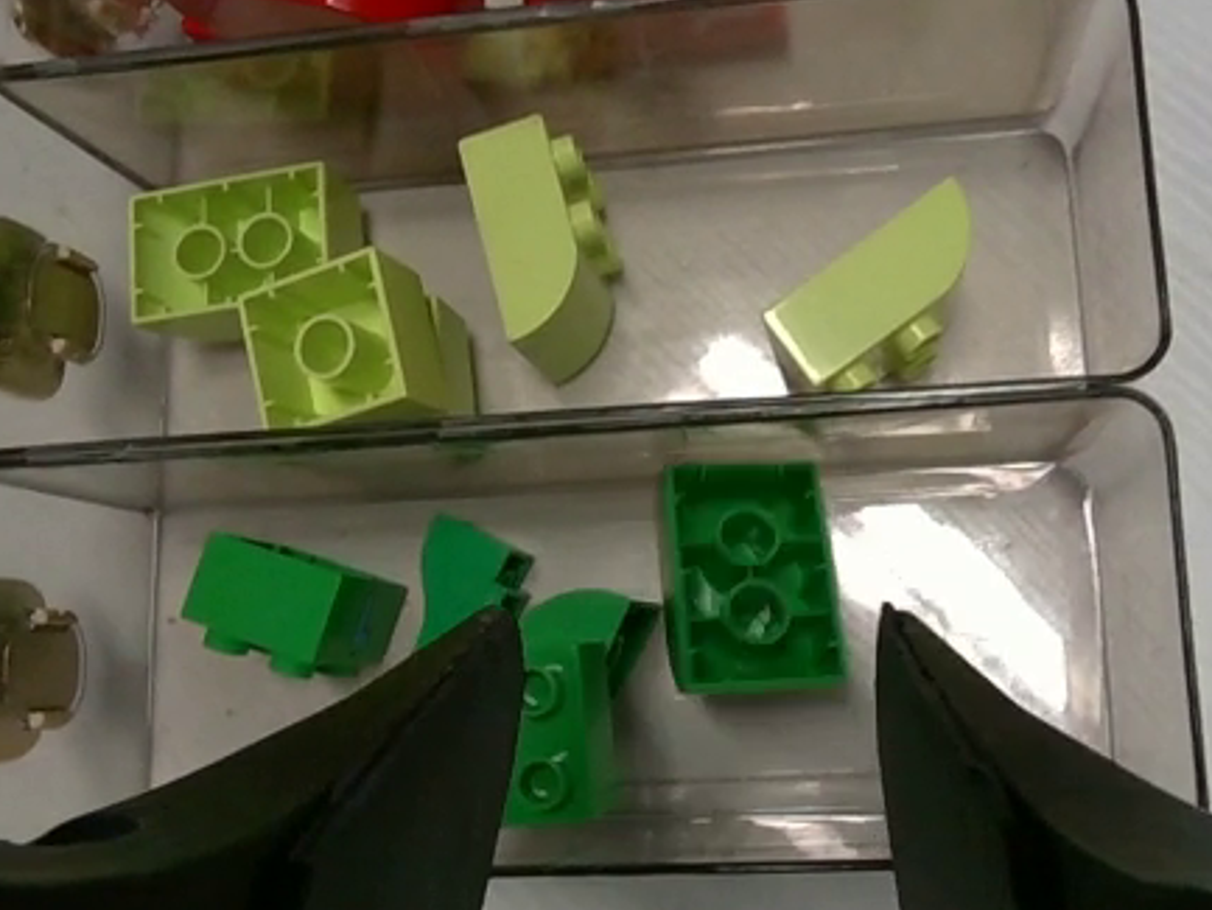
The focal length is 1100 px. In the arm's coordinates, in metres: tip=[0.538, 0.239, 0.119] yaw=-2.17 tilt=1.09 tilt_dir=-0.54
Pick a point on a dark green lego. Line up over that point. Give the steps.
Dark green lego: at (745, 527)
Going straight down, the gripper lands at: (748, 668)
Error right in the image ≈ -0.002 m
Error up in the image ≈ 0.029 m
Image right, in the arm's axes = (cos(yaw), sin(yaw)) = (cos(-2.17), sin(-2.17)) = (-0.564, -0.826)
Image up, in the arm's axes = (-sin(yaw), cos(yaw)) = (0.826, -0.564)
Move = error right * image right + error up * image up = -0.002 * (-0.564, -0.826) + 0.029 * (0.826, -0.564) = (0.025, -0.015) m
Goal = tip + move = (0.538, 0.239) + (0.025, -0.015) = (0.563, 0.224) m
Distance to move = sqrt(0.025^2 + (-0.015)^2) = 0.029 m
Lined up before moving (within 0.02 m)? 0.029 >= 0.02, so no
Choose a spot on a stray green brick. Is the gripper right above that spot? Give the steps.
Stray green brick: at (216, 239)
Going straight down, the gripper lands at: (748, 668)
Error right in the image ≈ -0.123 m
Error up in the image ≈ 0.097 m
Image right, in the arm's axes = (cos(yaw), sin(yaw)) = (cos(-2.17), sin(-2.17)) = (-0.564, -0.826)
Image up, in the arm's axes = (-sin(yaw), cos(yaw)) = (0.826, -0.564)
Move = error right * image right + error up * image up = -0.123 * (-0.564, -0.826) + 0.097 * (0.826, -0.564) = (0.149, 0.047) m
Goal = tip + move = (0.538, 0.239) + (0.149, 0.047) = (0.687, 0.286) m
Distance to move = sqrt(0.149^2 + 0.047^2) = 0.156 m
Lined up (within 0.02 m)? 0.156 >= 0.02, so no
